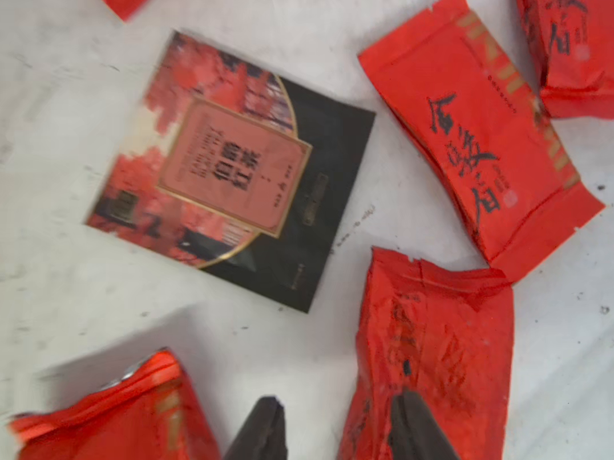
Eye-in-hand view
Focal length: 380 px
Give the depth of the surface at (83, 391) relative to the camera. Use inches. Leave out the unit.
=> 6
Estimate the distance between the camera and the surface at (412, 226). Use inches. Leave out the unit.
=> 6
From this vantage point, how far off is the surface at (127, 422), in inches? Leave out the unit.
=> 5
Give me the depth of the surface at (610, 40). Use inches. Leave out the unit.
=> 6
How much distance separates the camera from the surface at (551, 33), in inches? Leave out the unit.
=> 6
